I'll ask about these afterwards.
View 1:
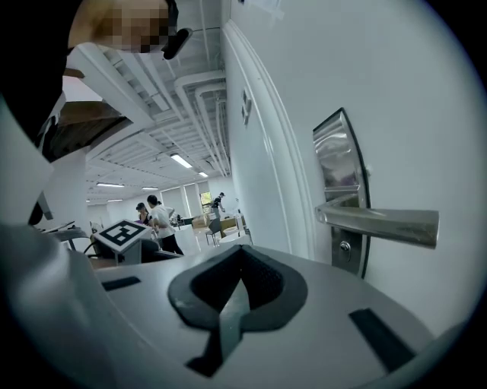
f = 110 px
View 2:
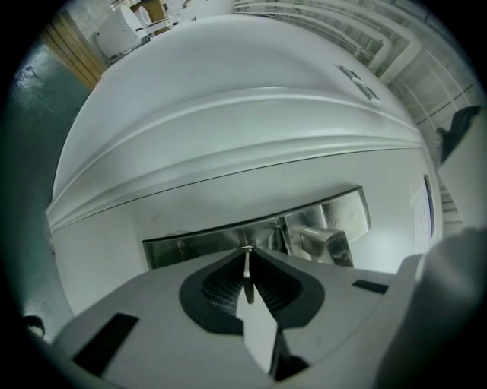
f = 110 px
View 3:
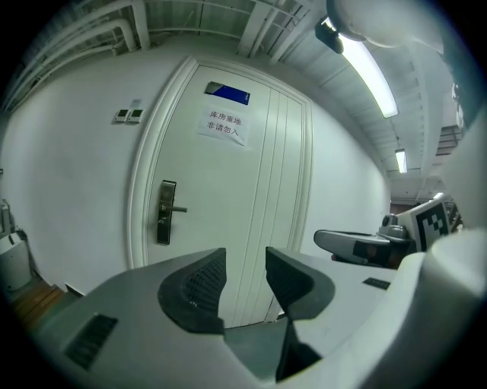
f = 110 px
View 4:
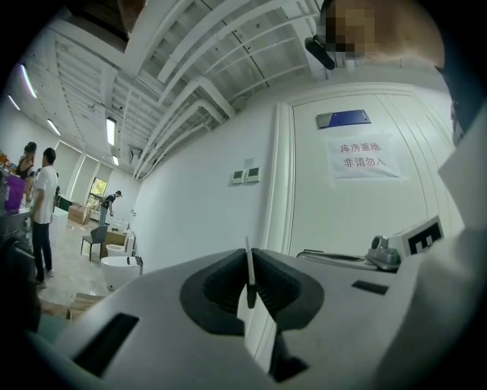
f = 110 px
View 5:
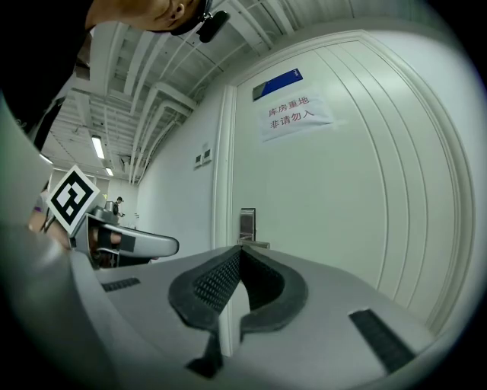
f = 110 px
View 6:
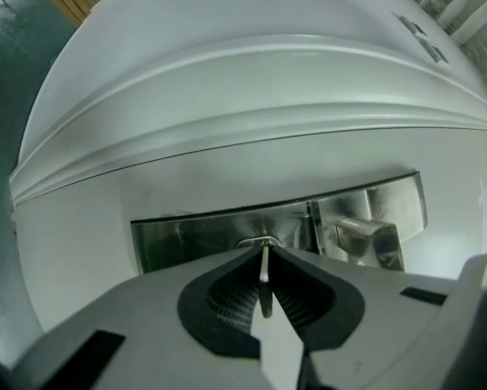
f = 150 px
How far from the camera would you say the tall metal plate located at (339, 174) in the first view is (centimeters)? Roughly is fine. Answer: 13 centimeters
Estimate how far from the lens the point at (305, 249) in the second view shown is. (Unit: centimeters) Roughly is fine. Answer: 11 centimeters
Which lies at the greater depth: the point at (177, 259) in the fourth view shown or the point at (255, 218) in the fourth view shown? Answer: The point at (177, 259) in the fourth view shown
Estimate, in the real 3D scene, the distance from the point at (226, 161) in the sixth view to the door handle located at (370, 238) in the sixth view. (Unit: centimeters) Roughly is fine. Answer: 12 centimeters
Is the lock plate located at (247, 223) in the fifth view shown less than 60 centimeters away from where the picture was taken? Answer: Yes
